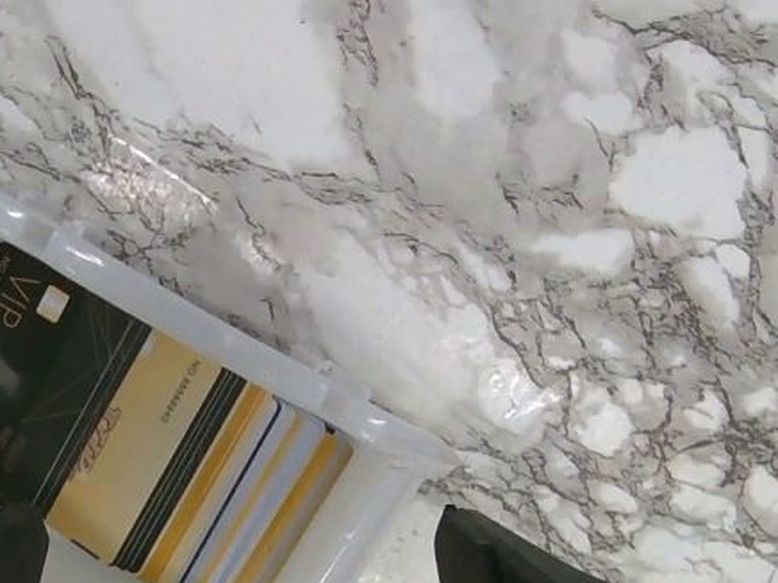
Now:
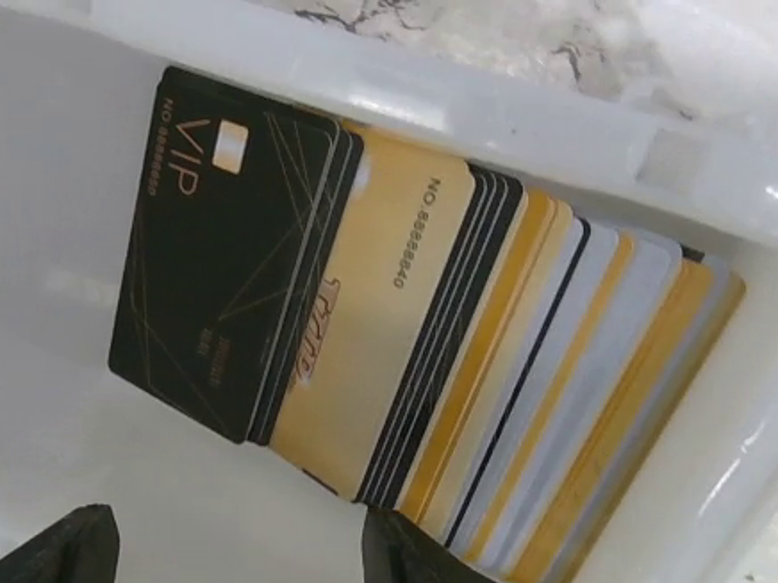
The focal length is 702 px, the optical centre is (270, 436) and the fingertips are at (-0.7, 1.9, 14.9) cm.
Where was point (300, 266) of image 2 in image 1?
[93, 396]
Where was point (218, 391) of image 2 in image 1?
[8, 475]
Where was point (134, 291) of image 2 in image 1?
out of view
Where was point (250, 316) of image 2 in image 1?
[48, 423]
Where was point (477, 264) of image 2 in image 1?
[215, 416]
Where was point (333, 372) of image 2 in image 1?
[109, 469]
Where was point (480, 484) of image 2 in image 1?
[202, 552]
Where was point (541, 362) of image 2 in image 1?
[246, 480]
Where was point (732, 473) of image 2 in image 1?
[342, 553]
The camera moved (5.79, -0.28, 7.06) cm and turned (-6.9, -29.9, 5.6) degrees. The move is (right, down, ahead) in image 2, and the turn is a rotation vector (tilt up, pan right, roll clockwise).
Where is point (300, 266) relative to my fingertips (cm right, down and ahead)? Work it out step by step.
Match in image 1: (93, 396)
Lens distortion: small
Corrected for the turn = (93, 396) rotated by (6.9, 29.9, -5.6) degrees = (460, 307)
Disparity in x = 460 − 300 = 160 px
Pixels from centre = 460 − 270 = 190 px
Depth = (focal length × move right − pixels from centre × move ahead) ÷ disparity = (702 × 5.79 − 190 × 7.06) ÷ 160 = (4064.58 − 1341.4) ÷ 160 = 2723.18 ÷ 160 = 17.0 cm
Right of the camera = (x − centre x) × depth ÷ focal length = (300 − 270) × 17.0 ÷ 702 = 0.7 cm
Down from the camera = (y − centre y) × depth ÷ focal length = (266 − 436) × 17.0 ÷ 702 = -4.1 cm
Offset = (right, down, depth) − fingertips = (0.7, -4.1, 17.0) − (-0.7, 1.9, 14.9) = (1.4, -6.0, 2.1) cm
Would the fingertips close on that exact spot? no
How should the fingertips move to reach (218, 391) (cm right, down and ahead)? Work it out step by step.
Match in image 1: (8, 475)
Lens distortion: small
Corrected for the turn = (8, 475) rotated by (6.9, 29.9, -5.6) degrees = (387, 395)
Disparity in x = 387 − 218 = 169 px
Pixels from centre = 387 − 270 = 117 px
Depth = (focal length × move right − pixels from centre × move ahead) ÷ disparity = (702 × 5.79 − 117 × 7.06) ÷ 169 = (4064.58 − 826.02) ÷ 169 = 3238.56 ÷ 169 = 19.2 cm
Right of the camera = (x − centre x) × depth ÷ focal length = (218 − 270) × 19.2 ÷ 702 = -1.4 cm
Down from the camera = (y − centre y) × depth ÷ focal length = (391 − 436) × 19.2 ÷ 702 = -1.2 cm
Offset = (right, down, depth) − fingertips = (-1.4, -1.2, 19.2) − (-0.7, 1.9, 14.9) = (-0.7, -3.1, 4.3) cm
Would the fingertips close on that exact spot? no
